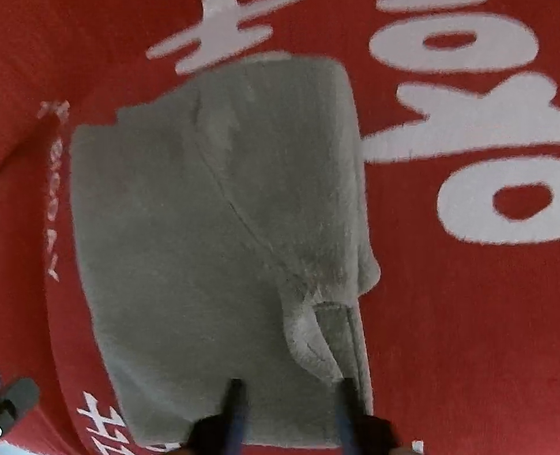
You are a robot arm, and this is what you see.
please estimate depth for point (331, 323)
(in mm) Estimated at 178mm.
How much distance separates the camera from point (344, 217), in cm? Its depth is about 17.6cm.
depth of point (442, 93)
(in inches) Its depth is about 8.2in.
